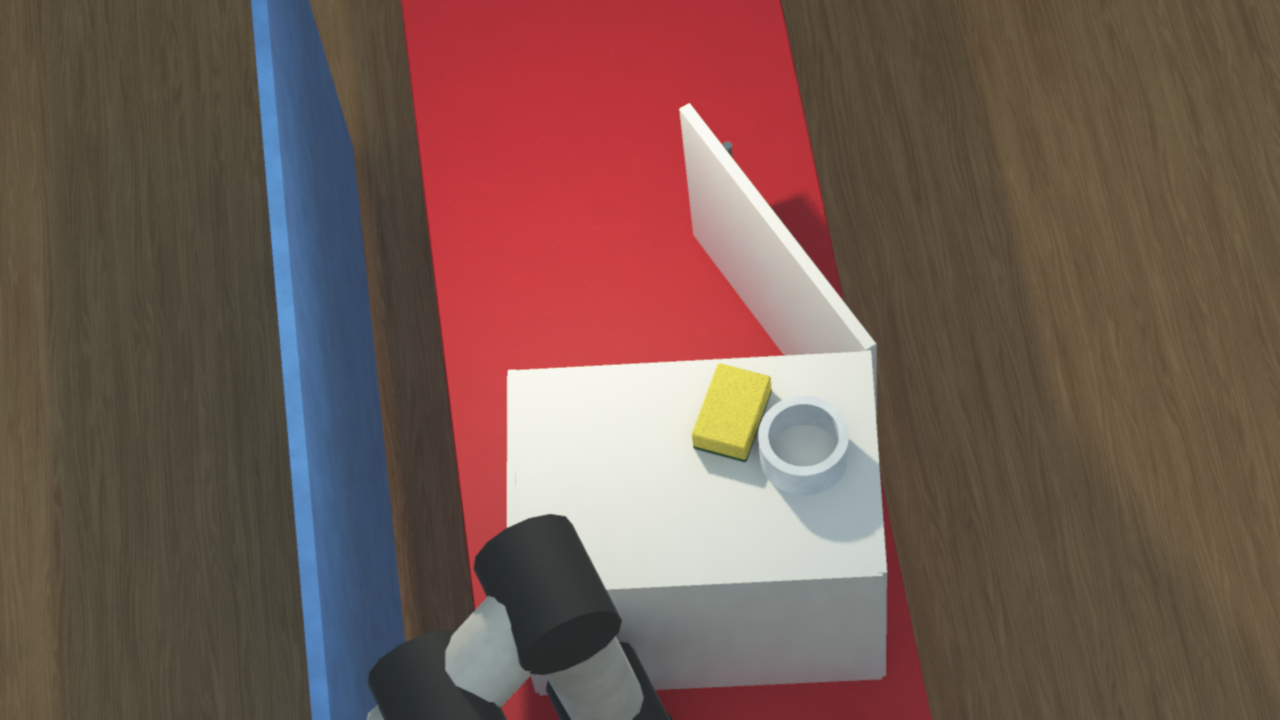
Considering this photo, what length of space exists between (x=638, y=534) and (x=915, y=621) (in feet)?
3.508

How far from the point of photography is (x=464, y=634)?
101.34 inches

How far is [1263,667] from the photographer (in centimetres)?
376.1

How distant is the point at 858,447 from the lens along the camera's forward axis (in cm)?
289.3

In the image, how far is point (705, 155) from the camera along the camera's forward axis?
313.3cm

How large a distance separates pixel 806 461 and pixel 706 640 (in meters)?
0.237

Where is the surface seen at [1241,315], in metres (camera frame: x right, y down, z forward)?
(0.913, -0.068, 4.041)

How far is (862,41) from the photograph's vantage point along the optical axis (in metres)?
4.345

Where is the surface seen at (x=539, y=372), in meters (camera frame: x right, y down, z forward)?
(-0.112, 0.014, 2.969)

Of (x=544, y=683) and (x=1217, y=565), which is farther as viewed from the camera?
(x=1217, y=565)

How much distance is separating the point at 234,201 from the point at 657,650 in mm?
1580

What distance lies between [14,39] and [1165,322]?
1.961 metres

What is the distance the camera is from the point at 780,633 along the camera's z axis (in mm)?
2942

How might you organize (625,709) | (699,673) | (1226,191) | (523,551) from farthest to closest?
(1226,191) → (699,673) → (625,709) → (523,551)

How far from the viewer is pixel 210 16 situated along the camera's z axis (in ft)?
14.674

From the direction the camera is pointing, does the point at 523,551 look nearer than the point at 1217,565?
Yes

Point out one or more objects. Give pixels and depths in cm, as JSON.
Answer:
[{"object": "sponge", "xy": [731, 412], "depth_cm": 288.9}]

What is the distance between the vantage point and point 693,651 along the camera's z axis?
9.780ft
